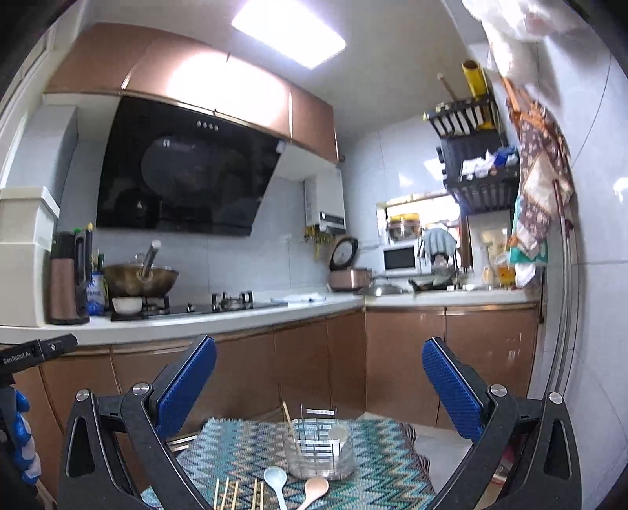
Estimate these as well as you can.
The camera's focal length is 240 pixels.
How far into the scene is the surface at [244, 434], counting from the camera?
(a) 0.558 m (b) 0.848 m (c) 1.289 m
(a)
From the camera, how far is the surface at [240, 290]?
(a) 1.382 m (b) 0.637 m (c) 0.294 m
(a)
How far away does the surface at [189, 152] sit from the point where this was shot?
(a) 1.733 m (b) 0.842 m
(b)
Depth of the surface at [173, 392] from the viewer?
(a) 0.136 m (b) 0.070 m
(b)
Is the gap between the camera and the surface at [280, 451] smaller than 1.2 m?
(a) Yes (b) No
(a)
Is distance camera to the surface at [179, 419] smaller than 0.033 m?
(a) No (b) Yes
(a)
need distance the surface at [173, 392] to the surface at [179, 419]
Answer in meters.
0.013 m
